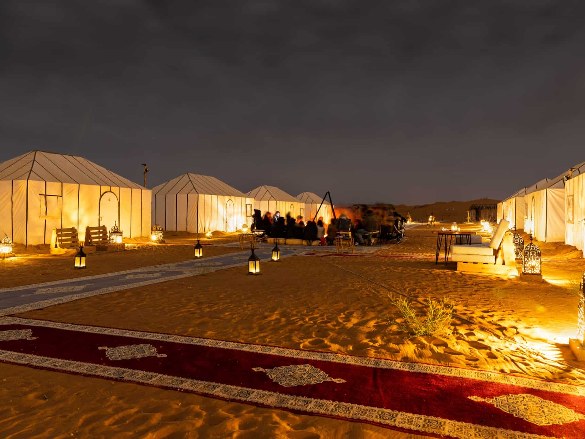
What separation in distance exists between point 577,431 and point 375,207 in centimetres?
1678

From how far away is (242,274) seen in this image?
337 inches

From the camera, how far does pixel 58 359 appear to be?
135 inches

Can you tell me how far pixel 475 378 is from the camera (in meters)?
2.92

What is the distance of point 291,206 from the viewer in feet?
112

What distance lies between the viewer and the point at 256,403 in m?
2.57

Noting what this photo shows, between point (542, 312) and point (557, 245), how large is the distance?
1160 centimetres

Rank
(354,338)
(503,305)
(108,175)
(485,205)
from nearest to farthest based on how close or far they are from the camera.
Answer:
(354,338)
(503,305)
(108,175)
(485,205)

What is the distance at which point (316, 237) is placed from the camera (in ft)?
56.6

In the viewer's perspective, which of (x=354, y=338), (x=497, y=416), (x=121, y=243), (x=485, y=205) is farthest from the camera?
(x=485, y=205)

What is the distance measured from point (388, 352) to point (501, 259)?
6.24 meters

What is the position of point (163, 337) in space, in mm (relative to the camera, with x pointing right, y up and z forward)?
(-1470, -1343, 4043)

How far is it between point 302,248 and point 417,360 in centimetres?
1211

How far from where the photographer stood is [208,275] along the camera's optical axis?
28.0 feet

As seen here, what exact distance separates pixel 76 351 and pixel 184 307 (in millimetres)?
1898

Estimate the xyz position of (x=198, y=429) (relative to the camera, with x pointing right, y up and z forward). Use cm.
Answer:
(-60, -135, 228)

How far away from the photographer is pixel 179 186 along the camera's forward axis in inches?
1009

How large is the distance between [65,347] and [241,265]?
6.44m

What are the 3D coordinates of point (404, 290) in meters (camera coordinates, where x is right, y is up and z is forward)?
(2.11, -1.35, 6.56)

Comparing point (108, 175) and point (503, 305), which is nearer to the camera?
point (503, 305)

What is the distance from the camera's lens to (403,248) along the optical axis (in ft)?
50.4

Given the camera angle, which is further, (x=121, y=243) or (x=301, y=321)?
(x=121, y=243)

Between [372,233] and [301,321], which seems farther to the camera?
[372,233]
